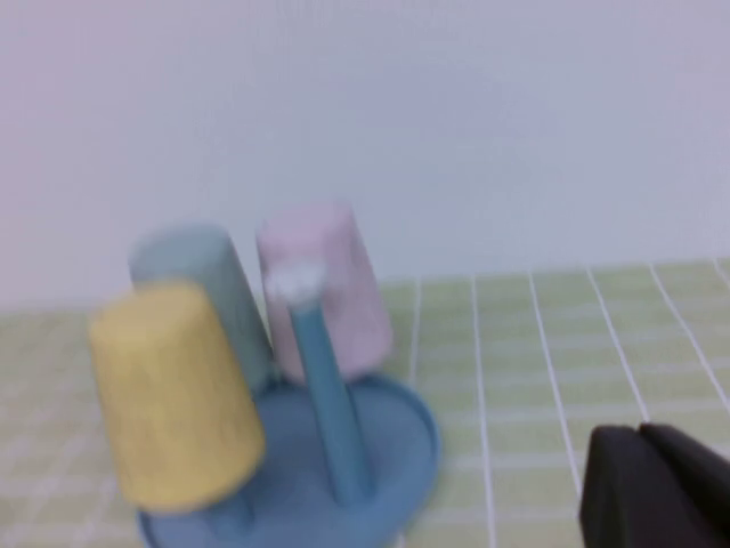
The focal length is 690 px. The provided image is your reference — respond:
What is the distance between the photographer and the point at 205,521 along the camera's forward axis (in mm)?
410

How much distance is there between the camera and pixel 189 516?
1.383ft

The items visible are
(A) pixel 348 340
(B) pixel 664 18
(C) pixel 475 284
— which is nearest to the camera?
(A) pixel 348 340

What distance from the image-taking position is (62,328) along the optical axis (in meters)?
0.65

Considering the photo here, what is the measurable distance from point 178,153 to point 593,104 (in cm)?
33.2

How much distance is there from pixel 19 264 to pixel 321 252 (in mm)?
418

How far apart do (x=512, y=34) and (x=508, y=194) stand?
0.12 meters

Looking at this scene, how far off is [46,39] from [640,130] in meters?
0.46

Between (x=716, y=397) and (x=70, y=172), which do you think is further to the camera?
(x=70, y=172)

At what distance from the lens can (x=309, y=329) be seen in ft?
1.15

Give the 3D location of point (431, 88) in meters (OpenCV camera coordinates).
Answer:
(0.057, -0.148, 0.524)

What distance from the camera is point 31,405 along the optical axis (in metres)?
0.55

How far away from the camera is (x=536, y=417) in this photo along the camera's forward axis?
17.56 inches

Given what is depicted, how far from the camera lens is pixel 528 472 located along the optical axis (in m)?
0.41

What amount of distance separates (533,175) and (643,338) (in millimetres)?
150

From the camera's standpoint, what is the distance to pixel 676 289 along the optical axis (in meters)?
0.54

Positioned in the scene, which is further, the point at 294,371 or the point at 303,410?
the point at 303,410

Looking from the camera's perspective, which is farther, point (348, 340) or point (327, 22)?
point (327, 22)

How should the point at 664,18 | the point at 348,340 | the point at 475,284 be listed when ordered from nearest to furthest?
the point at 348,340 → the point at 664,18 → the point at 475,284

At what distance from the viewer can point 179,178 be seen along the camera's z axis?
0.59 meters

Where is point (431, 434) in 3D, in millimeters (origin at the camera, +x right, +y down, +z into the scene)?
(48, 97, 442)

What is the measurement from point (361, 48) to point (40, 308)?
0.40 m

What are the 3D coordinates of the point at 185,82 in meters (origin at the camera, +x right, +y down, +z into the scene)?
(-0.135, -0.159, 0.550)
